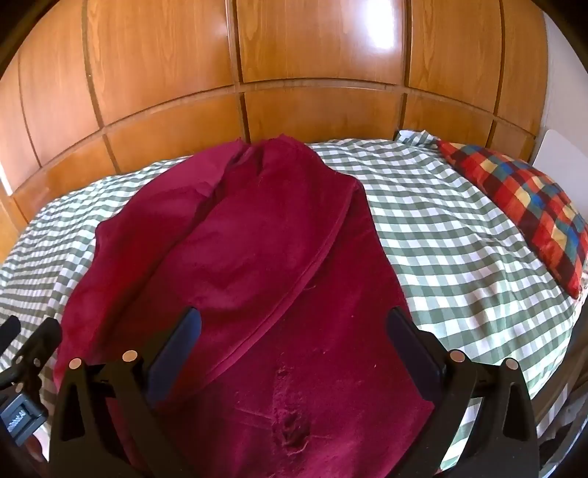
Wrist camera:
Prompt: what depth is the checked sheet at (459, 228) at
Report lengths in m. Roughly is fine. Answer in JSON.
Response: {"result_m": 0.26}

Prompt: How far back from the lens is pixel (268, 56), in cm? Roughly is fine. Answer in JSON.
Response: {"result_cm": 34}

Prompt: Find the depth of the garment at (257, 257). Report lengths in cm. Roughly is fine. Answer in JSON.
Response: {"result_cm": 21}

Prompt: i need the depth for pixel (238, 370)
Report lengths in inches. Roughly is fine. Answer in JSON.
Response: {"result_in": 6}

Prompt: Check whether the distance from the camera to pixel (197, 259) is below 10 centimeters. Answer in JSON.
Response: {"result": false}

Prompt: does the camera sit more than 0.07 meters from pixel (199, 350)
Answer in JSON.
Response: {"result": true}

